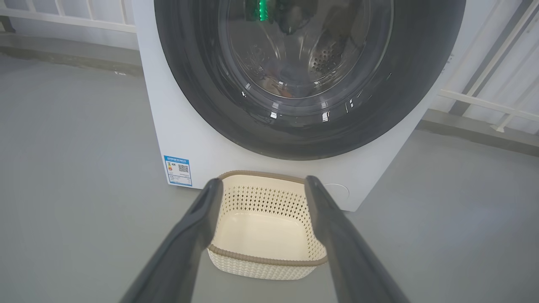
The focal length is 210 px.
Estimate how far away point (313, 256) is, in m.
0.443
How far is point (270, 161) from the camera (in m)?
0.496
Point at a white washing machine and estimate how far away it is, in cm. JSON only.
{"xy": [292, 84], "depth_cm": 40.1}
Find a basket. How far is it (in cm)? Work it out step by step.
Pixel: (264, 246)
Edge pixels: (264, 278), (277, 174)
Apparent span = sqrt((277 - 264)^2 + (278 - 174)^2) = 105 px
True span: about 22.0 cm
Depth = focal length * true span / apparent span = 210 * 22.0 / 105 = 44.0 cm
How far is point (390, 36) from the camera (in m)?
0.314
